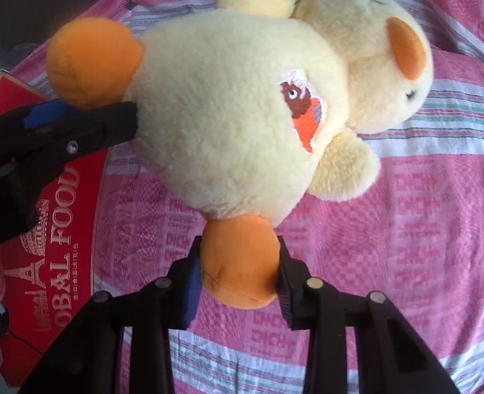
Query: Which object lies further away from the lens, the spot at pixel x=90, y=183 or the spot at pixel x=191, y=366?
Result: the spot at pixel x=90, y=183
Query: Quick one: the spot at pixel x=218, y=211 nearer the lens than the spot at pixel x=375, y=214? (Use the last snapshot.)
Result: yep
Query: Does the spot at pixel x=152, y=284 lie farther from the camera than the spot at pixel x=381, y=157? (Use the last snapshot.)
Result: nope
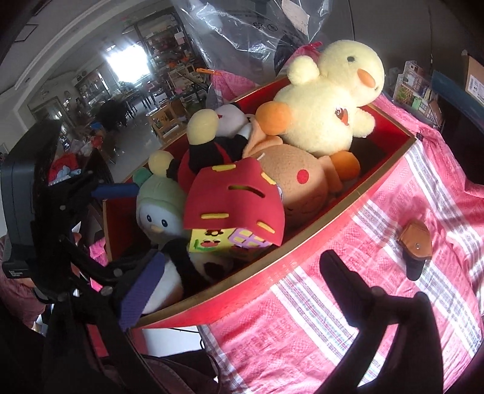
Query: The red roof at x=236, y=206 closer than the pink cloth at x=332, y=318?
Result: yep
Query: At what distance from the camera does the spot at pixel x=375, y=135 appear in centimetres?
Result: approximately 25.6 cm
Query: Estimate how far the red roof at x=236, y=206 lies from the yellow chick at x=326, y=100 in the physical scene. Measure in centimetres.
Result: approximately 19.0 cm
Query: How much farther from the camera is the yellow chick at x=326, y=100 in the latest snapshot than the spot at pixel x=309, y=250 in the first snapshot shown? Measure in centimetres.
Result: 5.4 cm
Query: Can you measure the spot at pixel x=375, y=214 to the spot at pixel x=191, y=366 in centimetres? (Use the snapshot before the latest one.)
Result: approximately 23.3 cm
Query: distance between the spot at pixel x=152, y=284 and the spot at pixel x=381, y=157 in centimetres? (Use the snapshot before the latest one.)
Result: approximately 16.9 cm
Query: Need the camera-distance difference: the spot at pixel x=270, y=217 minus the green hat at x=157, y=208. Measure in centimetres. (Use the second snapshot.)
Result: approximately -9.1 cm
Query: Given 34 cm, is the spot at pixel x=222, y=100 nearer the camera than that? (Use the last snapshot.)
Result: nope
